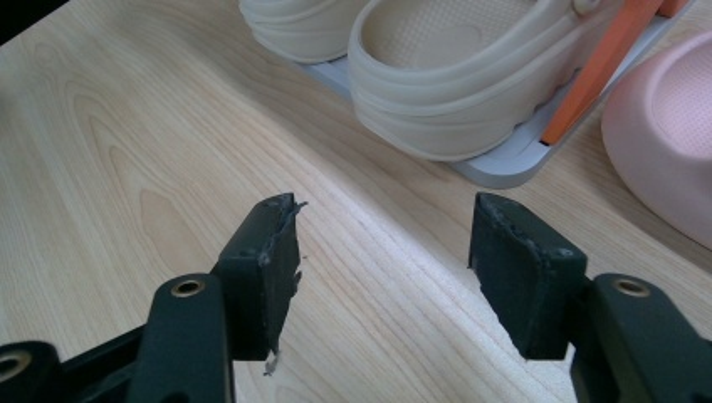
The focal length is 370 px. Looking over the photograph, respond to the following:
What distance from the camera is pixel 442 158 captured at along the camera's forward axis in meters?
0.17

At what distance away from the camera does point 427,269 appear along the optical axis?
0.17m

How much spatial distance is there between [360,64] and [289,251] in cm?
10.2

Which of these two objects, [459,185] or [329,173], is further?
[329,173]

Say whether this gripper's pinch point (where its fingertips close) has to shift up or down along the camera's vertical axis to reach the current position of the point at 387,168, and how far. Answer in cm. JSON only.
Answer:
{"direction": "up", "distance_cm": 2.5}

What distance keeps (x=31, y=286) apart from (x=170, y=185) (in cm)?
10.2

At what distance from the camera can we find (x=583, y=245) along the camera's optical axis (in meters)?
0.16

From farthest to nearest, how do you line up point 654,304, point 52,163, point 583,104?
point 52,163 > point 583,104 > point 654,304

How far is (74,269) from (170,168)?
8.3 centimetres

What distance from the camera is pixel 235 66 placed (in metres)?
0.28

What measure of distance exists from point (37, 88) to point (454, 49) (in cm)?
37.4

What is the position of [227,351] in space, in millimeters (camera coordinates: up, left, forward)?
(-23, 19, 55)

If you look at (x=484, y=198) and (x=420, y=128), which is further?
(x=420, y=128)

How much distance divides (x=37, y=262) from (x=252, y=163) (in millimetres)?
152

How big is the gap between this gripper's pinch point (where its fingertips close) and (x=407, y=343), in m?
0.07

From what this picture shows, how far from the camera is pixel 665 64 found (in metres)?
0.15

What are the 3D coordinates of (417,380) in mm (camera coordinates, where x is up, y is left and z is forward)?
(-75, -26, 152)

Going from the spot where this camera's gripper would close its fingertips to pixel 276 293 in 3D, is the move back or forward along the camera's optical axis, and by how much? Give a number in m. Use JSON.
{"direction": "back", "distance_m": 0.034}

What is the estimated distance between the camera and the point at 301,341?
0.17 metres

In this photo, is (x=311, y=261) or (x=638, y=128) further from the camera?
(x=311, y=261)

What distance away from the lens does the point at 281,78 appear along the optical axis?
0.26m

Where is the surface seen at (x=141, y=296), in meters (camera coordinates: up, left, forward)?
(-0.053, 0.118, 0.201)

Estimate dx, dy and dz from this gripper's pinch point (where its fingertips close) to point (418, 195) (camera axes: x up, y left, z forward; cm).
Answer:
(0.9, -2.5, 8.1)

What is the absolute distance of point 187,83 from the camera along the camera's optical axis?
0.934 feet

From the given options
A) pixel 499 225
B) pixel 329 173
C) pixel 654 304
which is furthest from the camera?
pixel 329 173

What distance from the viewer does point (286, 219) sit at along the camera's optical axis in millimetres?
89

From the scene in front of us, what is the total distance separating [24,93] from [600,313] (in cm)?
45.5
